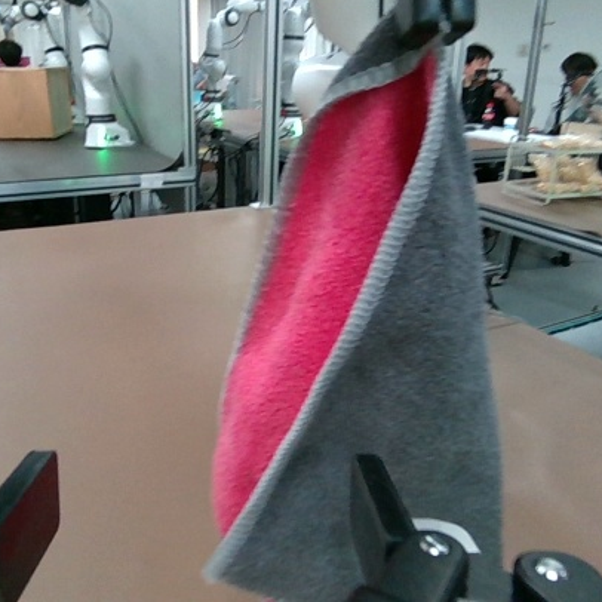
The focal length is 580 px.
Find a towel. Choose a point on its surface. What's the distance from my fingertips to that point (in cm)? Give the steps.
Where the fingertips would meet: at (205, 470), depth: about 16.4 cm
Towel: at (361, 356), depth: about 18.6 cm
Forward = object depth - fingertip depth = 18.6 - 16.4 = 2.2 cm
Right of the fingertips: about 4.9 cm
Down from the fingertips: about -2.9 cm
Straight-line distance = sqrt(forward^2 + right^2 + down^2) = sqrt(2.2^2 + 4.9^2 + (-2.9)^2) = 6.1 cm
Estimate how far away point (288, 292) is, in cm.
21.2
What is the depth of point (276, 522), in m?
0.19
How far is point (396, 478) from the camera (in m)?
0.20
